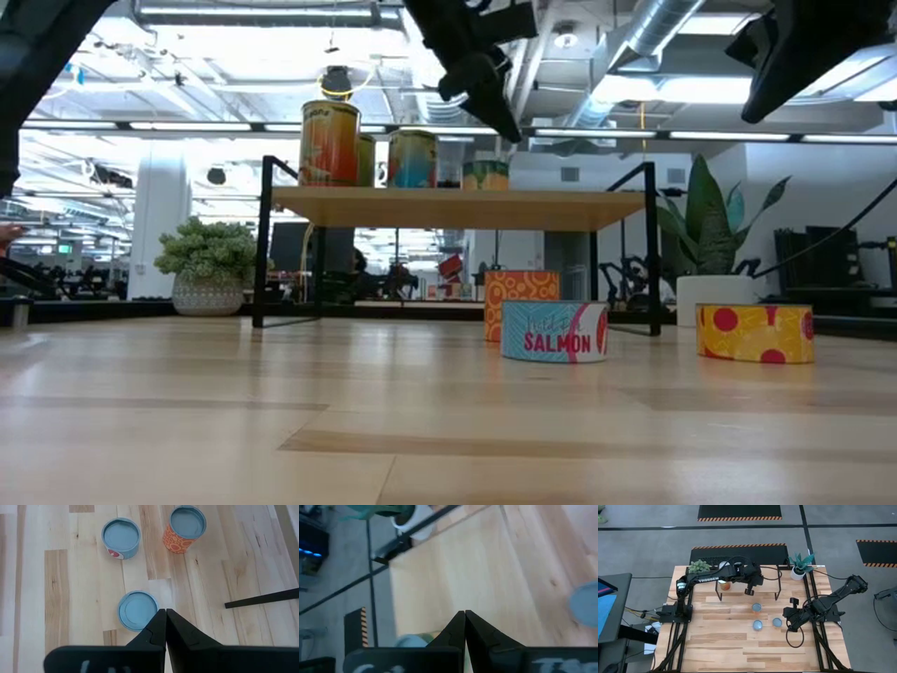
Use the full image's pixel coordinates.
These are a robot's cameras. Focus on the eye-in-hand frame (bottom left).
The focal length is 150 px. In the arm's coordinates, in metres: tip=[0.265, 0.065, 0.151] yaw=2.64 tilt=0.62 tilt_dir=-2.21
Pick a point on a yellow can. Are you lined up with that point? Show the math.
Yellow can: pixel (137, 610)
Spot straight below the gripper: (149, 624)
Error right in the image ≈ -0.020 m
Error up in the image ≈ 0.021 m
Image right, in the arm's axes = (cos(yaw), sin(yaw)) = (cos(2.64), sin(2.64)) = (-0.877, 0.481)
Image up, in the arm's axes = (-sin(yaw), cos(yaw)) = (-0.481, -0.877)
Move = error right × image right + error up × image up = -0.020 × (-0.877, 0.481) + 0.021 × (-0.481, -0.877) = (0.007, -0.028) m
Target = tip + move = (0.265, 0.065) + (0.007, -0.028) = (0.272, 0.037) m
Distance to move = √(0.007² + (-0.028)²) = 0.029 m
Lined up (within 0.02 m)? 0.029 ≥ 0.02, so no
